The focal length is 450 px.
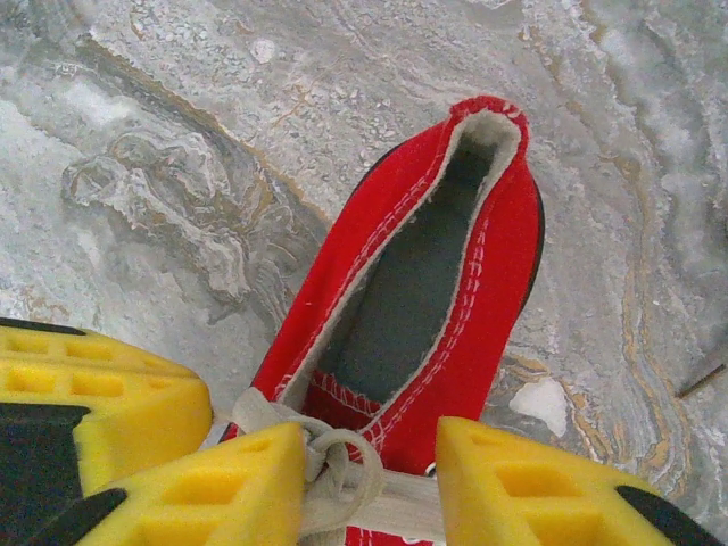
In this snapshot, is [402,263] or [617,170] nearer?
[402,263]

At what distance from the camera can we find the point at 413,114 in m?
0.17

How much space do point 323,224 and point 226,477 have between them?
0.12m

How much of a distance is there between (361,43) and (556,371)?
0.486ft

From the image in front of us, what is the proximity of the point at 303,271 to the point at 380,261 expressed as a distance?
0.07 m

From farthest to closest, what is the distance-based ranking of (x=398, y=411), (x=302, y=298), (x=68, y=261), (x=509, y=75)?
1. (x=68, y=261)
2. (x=509, y=75)
3. (x=302, y=298)
4. (x=398, y=411)

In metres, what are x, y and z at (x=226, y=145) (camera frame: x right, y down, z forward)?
(-0.059, -0.054, 0.187)

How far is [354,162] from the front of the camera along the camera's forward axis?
177mm

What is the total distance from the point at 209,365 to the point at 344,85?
12.8 centimetres

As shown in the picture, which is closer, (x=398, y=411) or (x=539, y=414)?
(x=398, y=411)

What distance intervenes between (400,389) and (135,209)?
0.15 metres

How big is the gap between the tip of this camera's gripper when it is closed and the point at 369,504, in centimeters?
2.0

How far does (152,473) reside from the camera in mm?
70

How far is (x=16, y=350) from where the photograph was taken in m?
0.10

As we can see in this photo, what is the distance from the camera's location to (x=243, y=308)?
184 millimetres

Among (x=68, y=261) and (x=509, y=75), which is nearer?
(x=509, y=75)

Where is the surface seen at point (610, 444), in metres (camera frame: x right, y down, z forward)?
(0.088, 0.061, 0.158)

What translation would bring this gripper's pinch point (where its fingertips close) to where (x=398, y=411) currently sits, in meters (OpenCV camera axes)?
(0.007, 0.000, 0.019)

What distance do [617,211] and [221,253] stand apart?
15.5cm

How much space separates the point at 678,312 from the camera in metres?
0.15

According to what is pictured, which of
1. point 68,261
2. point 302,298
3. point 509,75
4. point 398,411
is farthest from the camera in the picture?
point 68,261

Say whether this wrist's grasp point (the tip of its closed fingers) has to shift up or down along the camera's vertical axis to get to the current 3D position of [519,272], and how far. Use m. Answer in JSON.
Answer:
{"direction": "up", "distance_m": 0.036}

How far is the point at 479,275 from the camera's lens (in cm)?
11.3

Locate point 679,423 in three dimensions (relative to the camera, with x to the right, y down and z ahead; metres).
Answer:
(0.110, 0.053, 0.154)

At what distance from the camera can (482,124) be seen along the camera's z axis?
9.8 cm

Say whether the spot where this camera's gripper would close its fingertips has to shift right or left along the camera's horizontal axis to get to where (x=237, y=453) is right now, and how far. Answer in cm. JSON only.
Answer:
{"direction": "left", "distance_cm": 2.3}

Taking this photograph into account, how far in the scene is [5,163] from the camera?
0.21 meters
